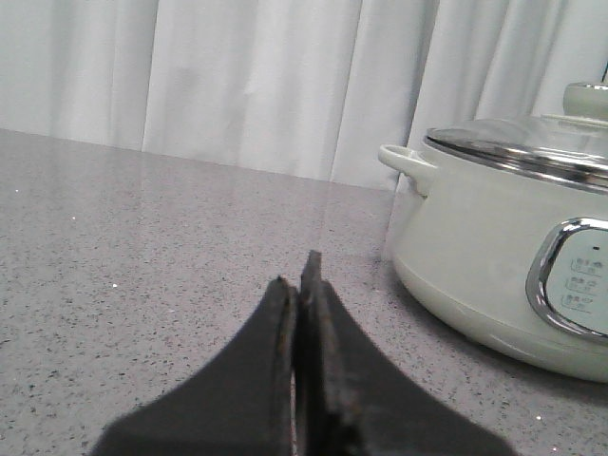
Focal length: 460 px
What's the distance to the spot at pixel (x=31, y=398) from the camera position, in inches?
approx. 8.9 in
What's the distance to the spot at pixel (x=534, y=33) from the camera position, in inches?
approx. 28.9 in
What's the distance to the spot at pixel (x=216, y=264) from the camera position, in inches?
approx. 15.9 in
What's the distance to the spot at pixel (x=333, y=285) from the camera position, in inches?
approx. 15.8 in
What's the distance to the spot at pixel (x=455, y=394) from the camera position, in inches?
approx. 11.0 in
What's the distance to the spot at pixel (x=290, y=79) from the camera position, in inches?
approx. 29.6 in
